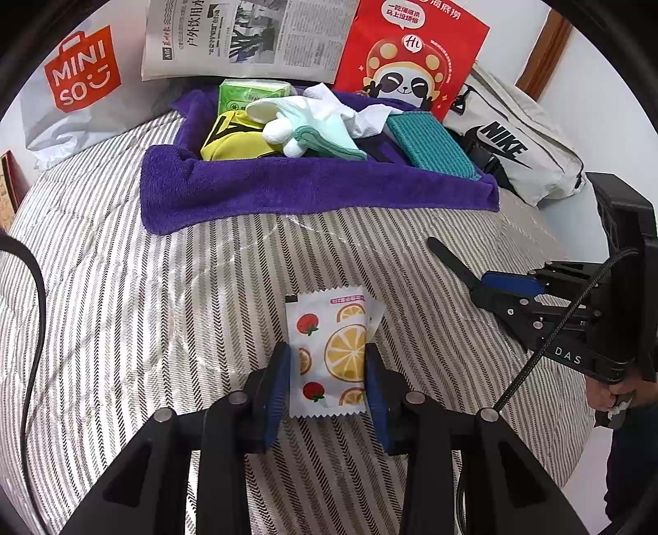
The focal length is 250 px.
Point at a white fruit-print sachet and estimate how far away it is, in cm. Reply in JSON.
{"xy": [331, 350], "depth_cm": 11.3}
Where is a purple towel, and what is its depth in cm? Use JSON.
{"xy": [312, 193], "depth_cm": 17.0}
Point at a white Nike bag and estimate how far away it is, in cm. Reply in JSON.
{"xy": [513, 148], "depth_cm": 31.6}
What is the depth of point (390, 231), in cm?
19.5
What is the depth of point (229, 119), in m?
0.19
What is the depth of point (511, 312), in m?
0.14
